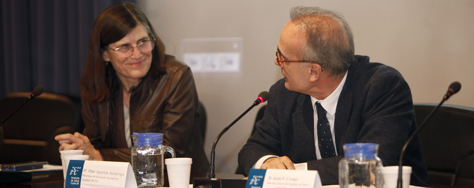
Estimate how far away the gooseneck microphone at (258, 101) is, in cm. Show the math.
Edges: (267, 91), (207, 177)
True span parallel to the image plane ≈ 33.8 cm
Span in pixels = √((267 - 207)² + (177 - 91)²) = 105 px
Focal length ≈ 1240 px
Distance = focal length × true span / span in pixels = 1240 × 33.8 / 105 = 399.2 cm
